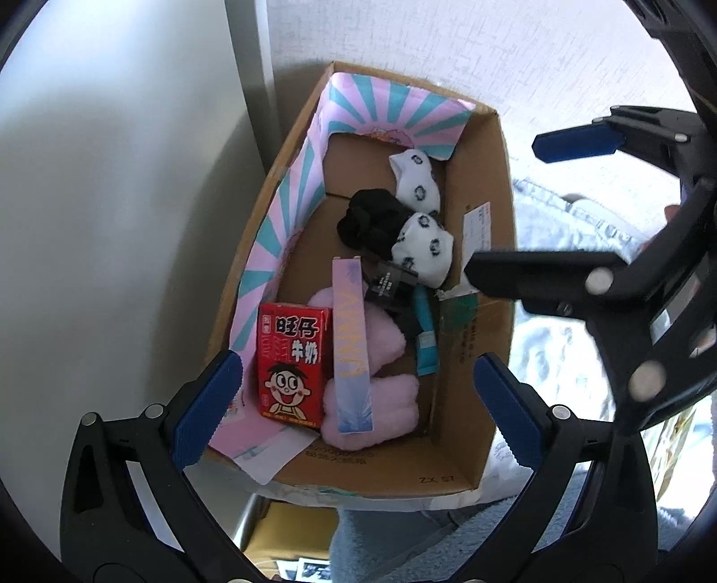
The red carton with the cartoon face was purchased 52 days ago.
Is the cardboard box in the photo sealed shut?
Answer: No, it is open.
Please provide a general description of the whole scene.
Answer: An open cardboard box holds a red carton with a cartoon face, a slim pastel-coloured box, fluffy pink items, and black and white fabric items. Part of the box is lined with pink and blue striped paper. Dark gripper parts with blue pads surround the view, and light-coloured surfaces and fabric are visible around the box.
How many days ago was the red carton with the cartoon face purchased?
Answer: The red carton was purchased 52 days ago.
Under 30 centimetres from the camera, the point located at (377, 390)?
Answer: yes
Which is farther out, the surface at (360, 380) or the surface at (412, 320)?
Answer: surface at (412, 320)
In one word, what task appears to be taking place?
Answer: Sorting
